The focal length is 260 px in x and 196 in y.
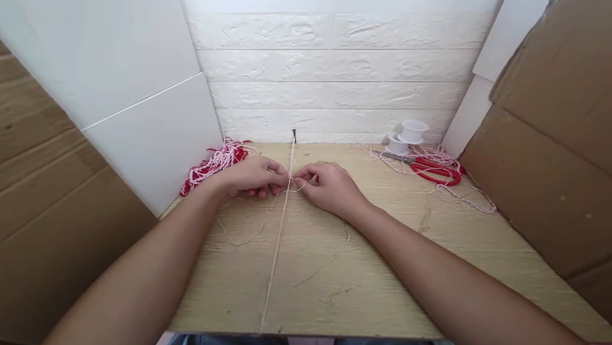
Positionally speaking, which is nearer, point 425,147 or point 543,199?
point 543,199

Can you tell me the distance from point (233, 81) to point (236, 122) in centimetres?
12.5

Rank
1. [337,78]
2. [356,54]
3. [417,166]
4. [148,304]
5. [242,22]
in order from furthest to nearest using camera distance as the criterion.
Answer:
[417,166] → [337,78] → [356,54] → [242,22] → [148,304]

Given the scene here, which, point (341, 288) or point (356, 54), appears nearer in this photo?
point (341, 288)

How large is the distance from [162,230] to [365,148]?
0.410 m

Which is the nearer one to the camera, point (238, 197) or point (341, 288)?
point (341, 288)

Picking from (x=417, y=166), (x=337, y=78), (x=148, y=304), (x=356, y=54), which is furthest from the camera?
(x=417, y=166)

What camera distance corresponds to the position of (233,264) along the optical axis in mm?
380

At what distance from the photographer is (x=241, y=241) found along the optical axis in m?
0.405

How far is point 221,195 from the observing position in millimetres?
390

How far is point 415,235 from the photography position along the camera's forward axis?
35.0 cm

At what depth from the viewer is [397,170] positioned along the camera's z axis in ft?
1.690

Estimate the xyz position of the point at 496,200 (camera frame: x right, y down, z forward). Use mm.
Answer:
(302, 55, 441)

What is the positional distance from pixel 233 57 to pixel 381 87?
282 mm

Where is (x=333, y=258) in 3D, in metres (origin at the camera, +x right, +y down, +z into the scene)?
(0.035, 0.141, 0.384)

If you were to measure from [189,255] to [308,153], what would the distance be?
1.013ft

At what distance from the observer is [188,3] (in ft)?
1.088

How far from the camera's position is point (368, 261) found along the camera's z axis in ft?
1.252

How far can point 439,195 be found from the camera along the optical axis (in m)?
0.465

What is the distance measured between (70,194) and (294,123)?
1.249ft

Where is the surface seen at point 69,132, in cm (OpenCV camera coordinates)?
(-22.2, -4.9, 24.1)

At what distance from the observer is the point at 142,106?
0.397 meters

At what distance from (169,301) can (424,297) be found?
10.34 inches
